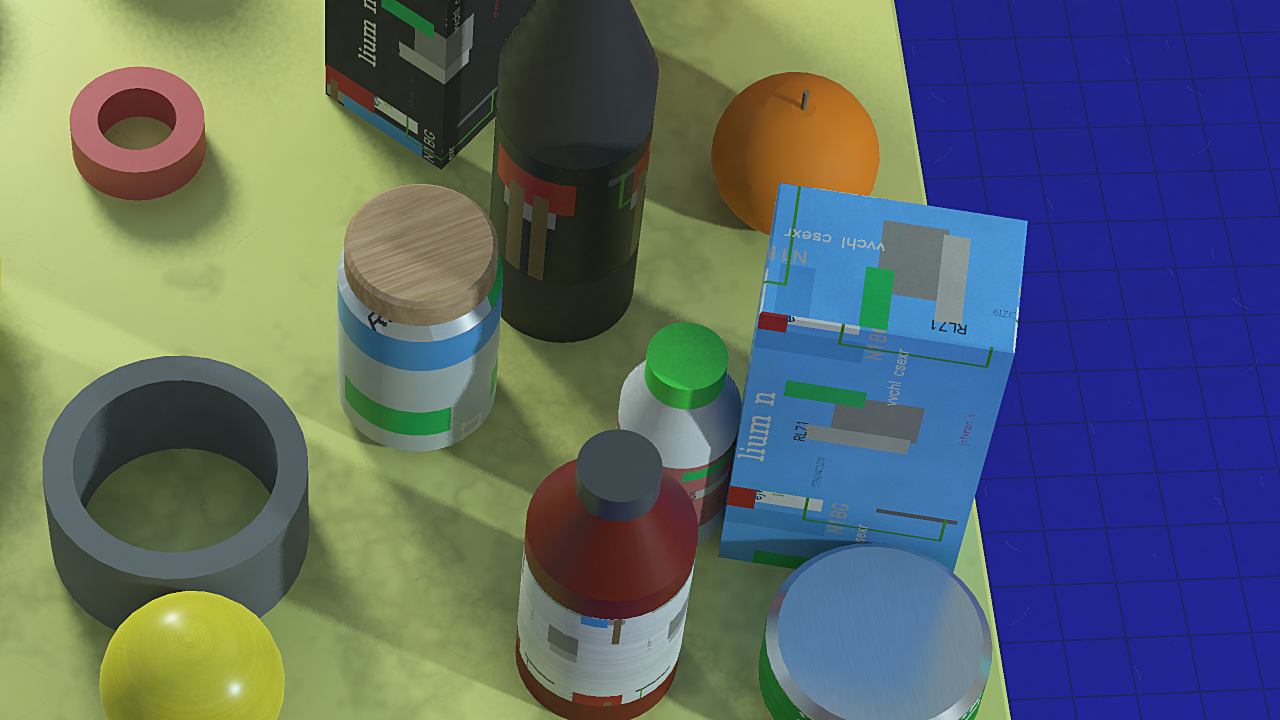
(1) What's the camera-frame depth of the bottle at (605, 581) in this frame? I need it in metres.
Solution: The bottle at (605, 581) is at a depth of 1.25 m.
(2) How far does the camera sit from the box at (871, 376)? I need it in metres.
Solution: From where the picture was taken, the box at (871, 376) is about 1.26 m away.
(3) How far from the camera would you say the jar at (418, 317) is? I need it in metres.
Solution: The range from the camera to the jar at (418, 317) is 1.31 m.
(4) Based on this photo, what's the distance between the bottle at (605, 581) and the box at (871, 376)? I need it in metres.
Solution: Measured in 3D, the distance from the bottle at (605, 581) to the box at (871, 376) is 0.12 m.
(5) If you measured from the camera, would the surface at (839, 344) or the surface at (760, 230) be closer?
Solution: Between the surface at (839, 344) and the surface at (760, 230), the lens is nearest to the surface at (839, 344).
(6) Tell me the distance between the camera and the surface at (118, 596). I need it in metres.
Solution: Measured from the camera, the surface at (118, 596) is 1.31 m away.
